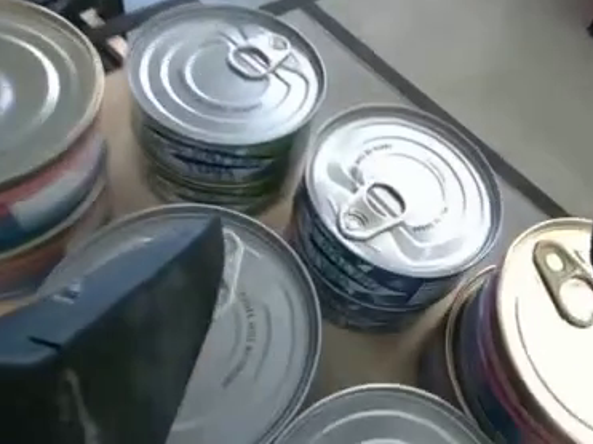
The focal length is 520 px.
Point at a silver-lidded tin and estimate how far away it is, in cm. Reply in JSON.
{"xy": [226, 69], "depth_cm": 23.9}
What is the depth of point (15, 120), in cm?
16.9
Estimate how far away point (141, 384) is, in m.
0.075
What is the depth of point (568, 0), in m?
2.514
